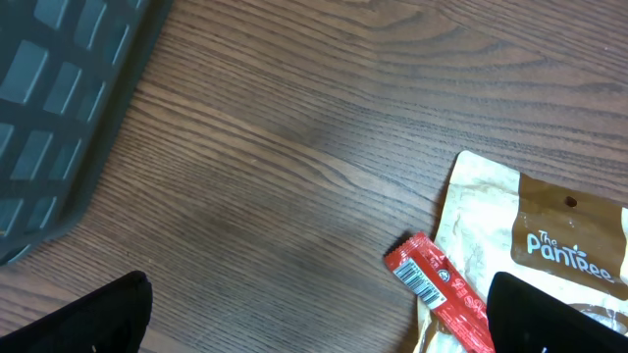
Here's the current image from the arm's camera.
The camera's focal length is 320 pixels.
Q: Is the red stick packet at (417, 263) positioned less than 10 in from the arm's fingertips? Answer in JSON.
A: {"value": true}
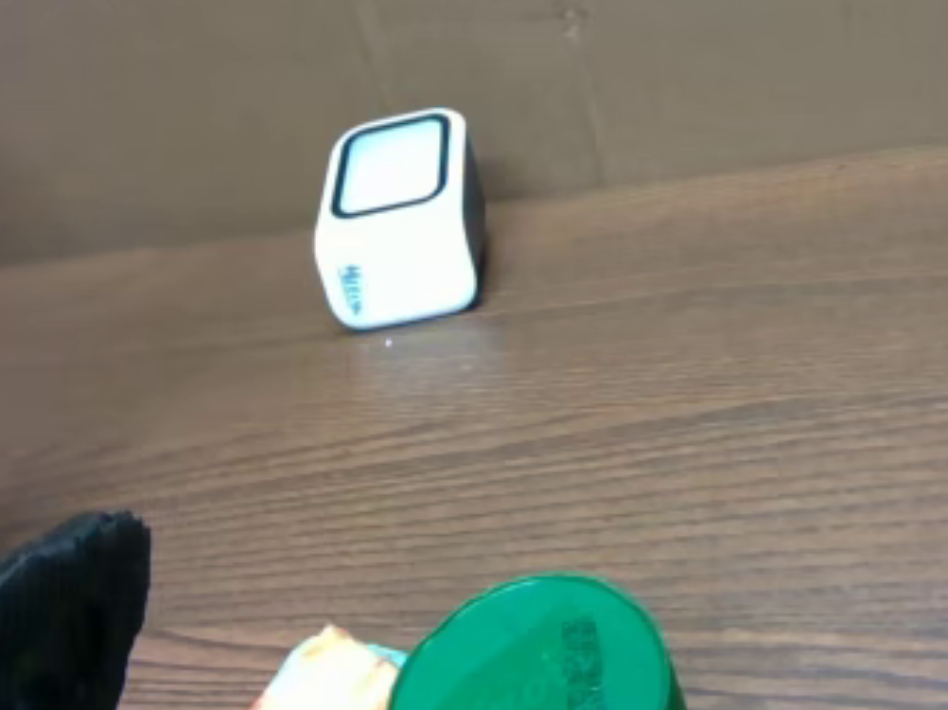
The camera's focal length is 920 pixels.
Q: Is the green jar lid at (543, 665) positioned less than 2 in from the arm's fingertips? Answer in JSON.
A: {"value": false}
